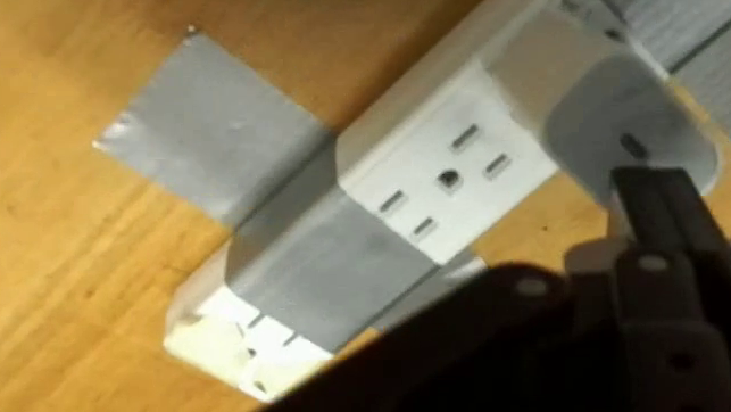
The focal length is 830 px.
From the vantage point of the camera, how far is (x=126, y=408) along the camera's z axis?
1.037 ft

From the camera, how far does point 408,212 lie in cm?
23.8

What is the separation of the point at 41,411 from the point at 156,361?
0.148 feet

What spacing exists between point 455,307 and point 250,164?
153mm

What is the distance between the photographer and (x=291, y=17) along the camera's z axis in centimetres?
23.1

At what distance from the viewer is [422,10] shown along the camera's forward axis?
0.230 meters

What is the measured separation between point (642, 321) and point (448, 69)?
0.421 ft

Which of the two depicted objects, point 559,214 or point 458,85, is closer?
point 458,85

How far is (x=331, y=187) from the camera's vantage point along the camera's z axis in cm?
23.7

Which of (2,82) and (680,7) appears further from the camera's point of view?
(2,82)

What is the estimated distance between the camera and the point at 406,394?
97 mm

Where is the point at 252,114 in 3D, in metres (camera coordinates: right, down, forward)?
(-0.031, -0.026, 0.249)

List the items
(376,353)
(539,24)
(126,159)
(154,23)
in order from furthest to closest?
(126,159), (154,23), (539,24), (376,353)

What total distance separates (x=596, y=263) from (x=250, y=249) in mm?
141

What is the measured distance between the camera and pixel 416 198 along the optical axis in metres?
0.234

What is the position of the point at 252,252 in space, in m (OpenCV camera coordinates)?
(-0.032, 0.013, 0.254)

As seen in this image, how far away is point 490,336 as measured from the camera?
108mm
